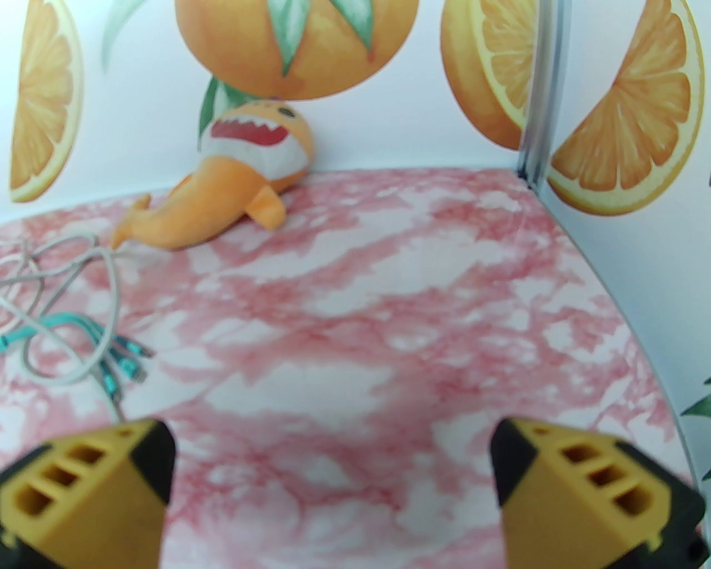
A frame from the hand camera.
Q: distance between the spot at pixel <527, 498> and the spot at pixel <231, 225> (millimeters)?
324 mm
Estimate the camera's range to the spot at pixel <272, 504>. Use millimeters.
159 mm
Determine whether the spot at pixel <448, 23> is positioned at a distance of less than 630 mm from the camera.
yes
Is the spot at pixel <470, 302> nearer the camera than the spot at pixel <527, 498>, or is it the reverse?
the spot at pixel <527, 498>
Which is closer to where the photo was taken from, the spot at pixel <231, 225> or the spot at pixel <557, 505>?
the spot at pixel <557, 505>
